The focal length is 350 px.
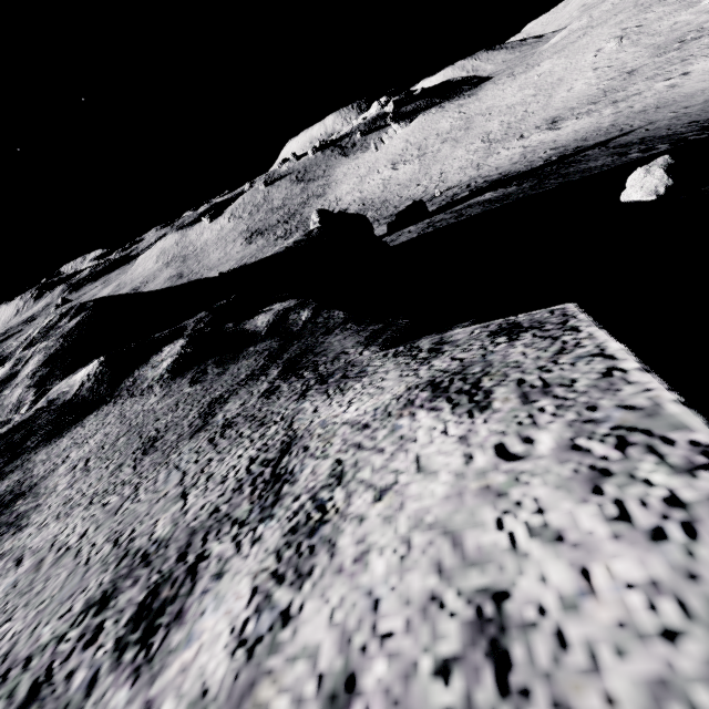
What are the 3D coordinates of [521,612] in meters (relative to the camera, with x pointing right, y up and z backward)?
(0.26, -0.40, -0.56)

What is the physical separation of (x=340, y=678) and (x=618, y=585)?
47 centimetres

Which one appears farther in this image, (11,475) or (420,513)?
(11,475)

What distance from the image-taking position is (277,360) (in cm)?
269

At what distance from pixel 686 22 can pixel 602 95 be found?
11.3m

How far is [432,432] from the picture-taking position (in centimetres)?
105

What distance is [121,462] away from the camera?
211 centimetres

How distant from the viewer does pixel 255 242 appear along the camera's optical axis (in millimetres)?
71125

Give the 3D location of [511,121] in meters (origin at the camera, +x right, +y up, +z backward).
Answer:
(18.97, 28.22, -42.91)

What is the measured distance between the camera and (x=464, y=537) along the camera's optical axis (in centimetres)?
70

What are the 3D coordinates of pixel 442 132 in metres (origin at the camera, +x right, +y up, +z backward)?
(14.45, 36.44, -58.16)

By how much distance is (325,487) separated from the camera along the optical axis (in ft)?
3.51

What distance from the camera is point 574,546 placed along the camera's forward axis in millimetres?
599

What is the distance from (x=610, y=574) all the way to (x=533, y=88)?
203 feet

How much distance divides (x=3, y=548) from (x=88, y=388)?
7.89 ft

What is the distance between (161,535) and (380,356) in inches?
50.2

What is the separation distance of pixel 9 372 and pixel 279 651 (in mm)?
7509

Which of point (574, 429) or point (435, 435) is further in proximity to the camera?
point (435, 435)

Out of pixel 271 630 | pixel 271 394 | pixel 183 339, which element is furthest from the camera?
pixel 183 339

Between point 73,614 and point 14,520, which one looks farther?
point 14,520

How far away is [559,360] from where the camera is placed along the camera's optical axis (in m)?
1.10

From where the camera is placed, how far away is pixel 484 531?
2.28 feet

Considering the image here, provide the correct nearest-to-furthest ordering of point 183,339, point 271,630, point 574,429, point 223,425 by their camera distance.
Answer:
point 271,630
point 574,429
point 223,425
point 183,339
